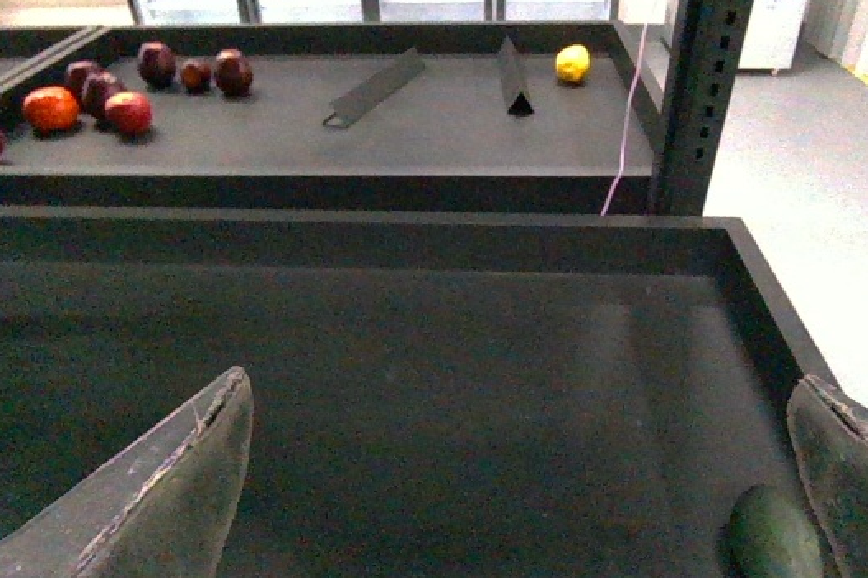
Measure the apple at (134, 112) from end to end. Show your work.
Real size ≈ 7.5 cm
Opposite edges: (106, 112), (150, 112)
Size in pixels = 150 - 106 = 44 px
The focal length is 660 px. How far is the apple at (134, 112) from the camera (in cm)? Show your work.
Distance from the camera = focal length × real size / size in pixels = 660 × 7.5 / 44 = 112.5 cm
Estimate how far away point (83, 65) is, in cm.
127.7
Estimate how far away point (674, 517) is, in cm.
52.7
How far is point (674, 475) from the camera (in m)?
0.56
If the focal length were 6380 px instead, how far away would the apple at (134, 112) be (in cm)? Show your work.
Distance from the camera = focal length × real size / size in pixels = 6380 × 7.5 / 44 = 1087.5 cm
